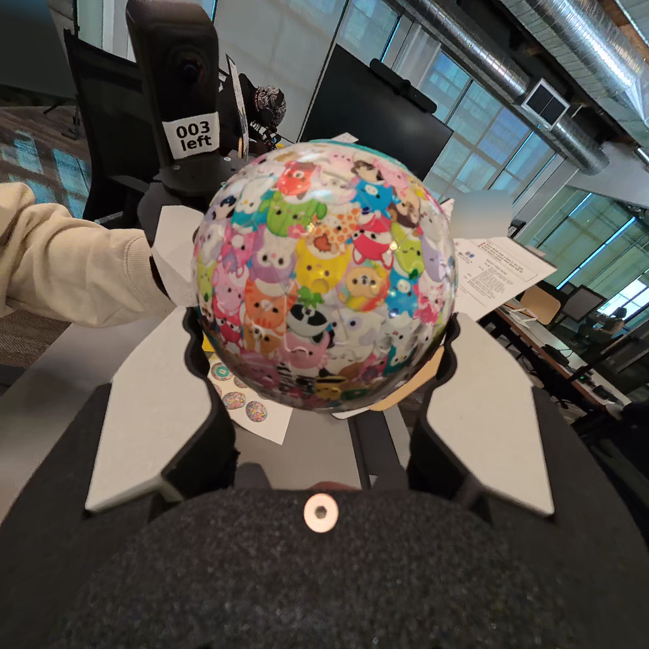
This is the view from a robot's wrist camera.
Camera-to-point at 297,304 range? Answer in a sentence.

Seen from the camera, the point at 297,304 lies at a depth of 0.09 m.

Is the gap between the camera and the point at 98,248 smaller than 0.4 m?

Yes

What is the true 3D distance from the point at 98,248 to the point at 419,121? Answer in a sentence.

Between the point at 98,248 and the point at 419,121, the distance is 4.15 m.

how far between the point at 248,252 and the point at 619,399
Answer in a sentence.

The estimated distance from the point at 619,399 to the point at 248,252 is 2.81 m.

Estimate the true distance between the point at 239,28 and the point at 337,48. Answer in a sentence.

The distance separating the point at 239,28 and the point at 337,48 is roughly 1.89 m.

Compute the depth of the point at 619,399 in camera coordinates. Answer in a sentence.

The z-distance from the camera to the point at 619,399 is 1.90 m.

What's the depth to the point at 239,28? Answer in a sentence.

In this image, the depth of the point at 239,28 is roughly 3.71 m.

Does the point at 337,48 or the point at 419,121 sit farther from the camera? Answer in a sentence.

Measured from the camera, the farther of the point at 337,48 and the point at 419,121 is the point at 419,121.

